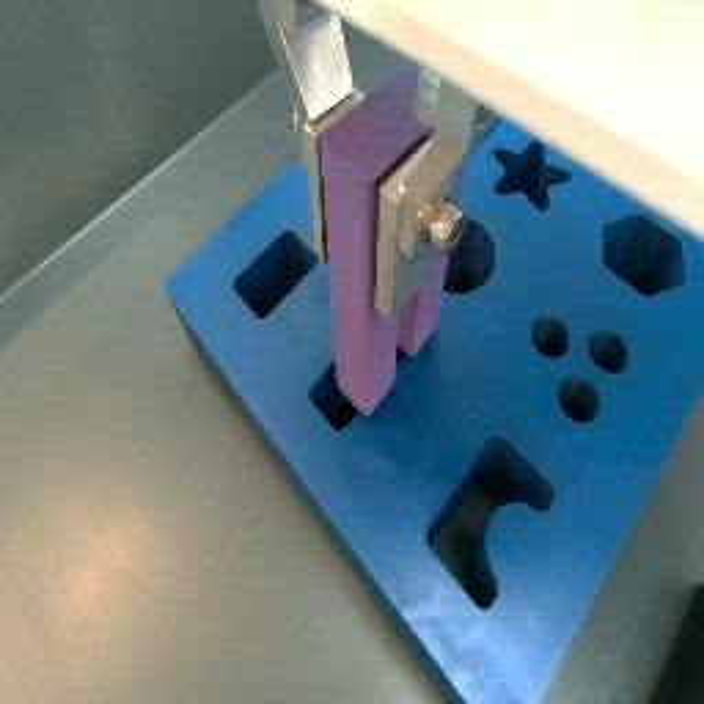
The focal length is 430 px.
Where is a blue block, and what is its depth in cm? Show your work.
Pixel: (510, 466)
Opposite edges: (313, 505), (690, 239)
Apparent size = sqrt((690 - 313)^2 + (505 - 239)^2) = 461 px
Physical size: about 21.8 cm
Depth = focal length * physical size / apparent size = 430 * 21.8 / 461 = 20.3 cm
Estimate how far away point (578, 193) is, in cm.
24.2
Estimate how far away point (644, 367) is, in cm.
19.6
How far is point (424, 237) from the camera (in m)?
0.113
